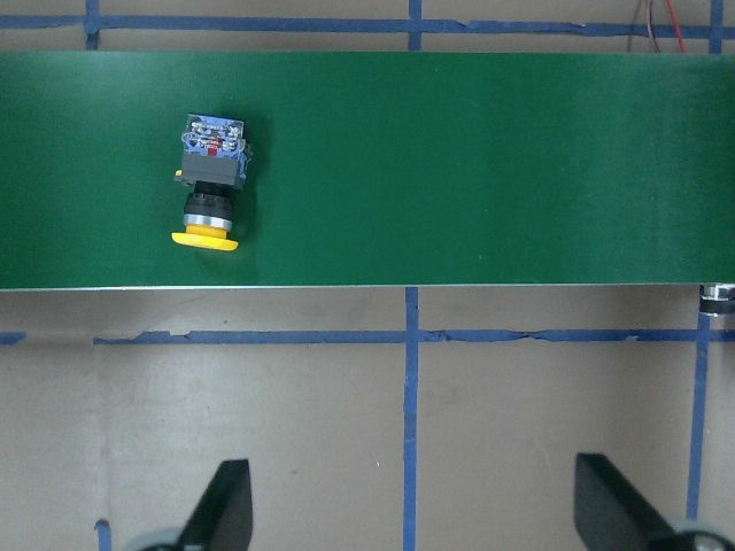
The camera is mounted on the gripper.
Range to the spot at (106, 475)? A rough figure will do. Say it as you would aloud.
Seventeen inches.

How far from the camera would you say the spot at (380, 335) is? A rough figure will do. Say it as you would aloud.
Seventeen inches.

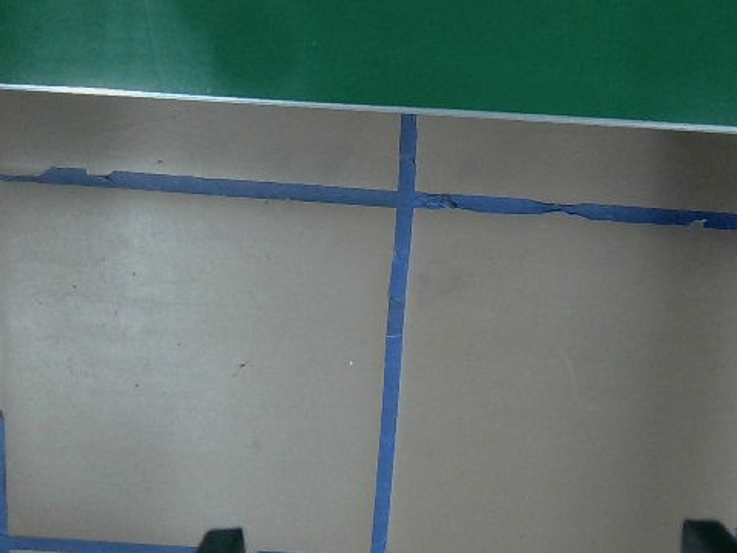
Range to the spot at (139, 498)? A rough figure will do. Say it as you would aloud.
Nineteen inches.

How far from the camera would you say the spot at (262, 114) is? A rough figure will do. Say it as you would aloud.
Seventeen inches.

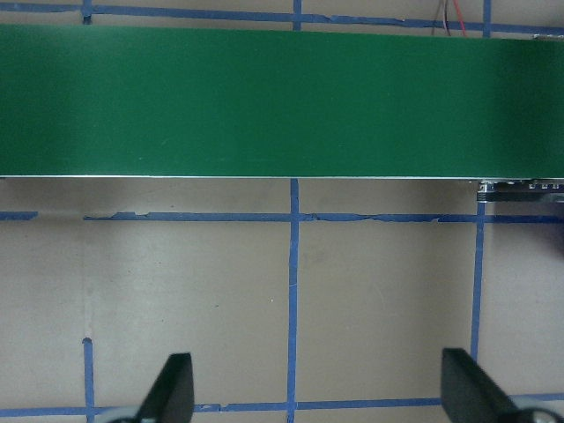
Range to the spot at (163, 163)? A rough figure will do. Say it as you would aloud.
Sixteen inches.

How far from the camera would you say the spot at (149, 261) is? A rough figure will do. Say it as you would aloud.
Nineteen inches.

